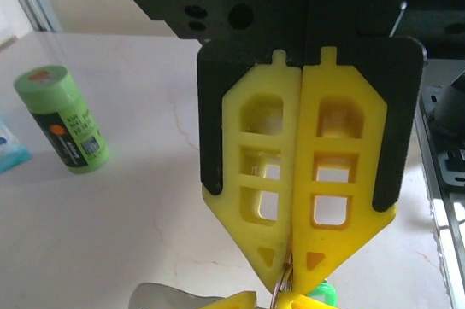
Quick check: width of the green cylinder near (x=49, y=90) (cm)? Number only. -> 5.0
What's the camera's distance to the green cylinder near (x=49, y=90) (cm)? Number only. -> 30.5
